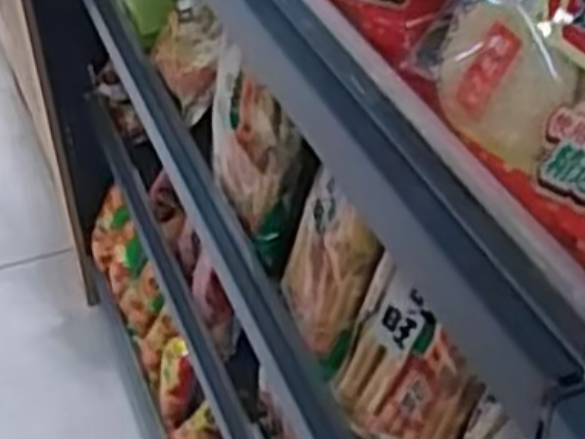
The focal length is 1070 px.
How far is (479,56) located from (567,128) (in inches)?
2.35

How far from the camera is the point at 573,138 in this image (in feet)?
1.260

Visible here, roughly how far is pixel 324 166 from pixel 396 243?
4.35 inches

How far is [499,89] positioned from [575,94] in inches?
1.55

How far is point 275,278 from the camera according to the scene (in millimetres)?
832

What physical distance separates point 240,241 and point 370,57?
1.249 feet

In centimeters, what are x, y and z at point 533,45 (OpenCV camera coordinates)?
(9.2, -6.6, 40.5)

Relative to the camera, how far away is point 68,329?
1.697 m

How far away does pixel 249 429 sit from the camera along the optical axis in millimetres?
1075

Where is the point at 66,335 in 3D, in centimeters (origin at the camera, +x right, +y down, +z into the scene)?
(-35.4, 18.1, 170.0)

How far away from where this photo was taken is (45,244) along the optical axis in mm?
1821

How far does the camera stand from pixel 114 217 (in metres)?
1.611

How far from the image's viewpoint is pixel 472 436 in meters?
0.587

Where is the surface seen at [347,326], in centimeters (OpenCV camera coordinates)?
(3.7, 7.1, 71.3)

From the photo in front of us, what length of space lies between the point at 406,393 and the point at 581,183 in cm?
30.3

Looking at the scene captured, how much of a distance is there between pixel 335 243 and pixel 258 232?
13.0 cm

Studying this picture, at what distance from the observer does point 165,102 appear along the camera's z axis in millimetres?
1021

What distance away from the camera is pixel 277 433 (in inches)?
40.73
